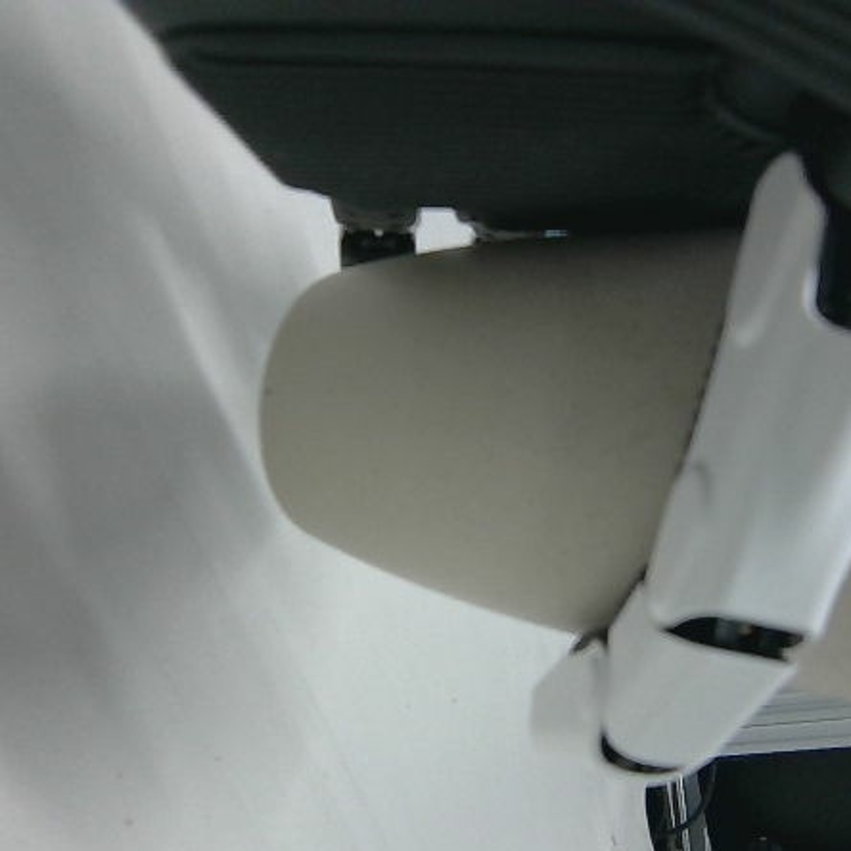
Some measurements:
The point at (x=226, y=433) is 0.0 cm above the tabletop.
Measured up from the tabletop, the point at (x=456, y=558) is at 8.5 cm.
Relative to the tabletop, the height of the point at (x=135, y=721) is 0.0 cm.
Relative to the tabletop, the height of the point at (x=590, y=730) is 10.2 cm.
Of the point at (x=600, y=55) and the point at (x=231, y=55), the point at (x=231, y=55) is lower.
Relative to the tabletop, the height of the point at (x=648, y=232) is 11.9 cm.
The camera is 12.5 cm above the tabletop.
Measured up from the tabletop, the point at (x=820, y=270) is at 13.4 cm.
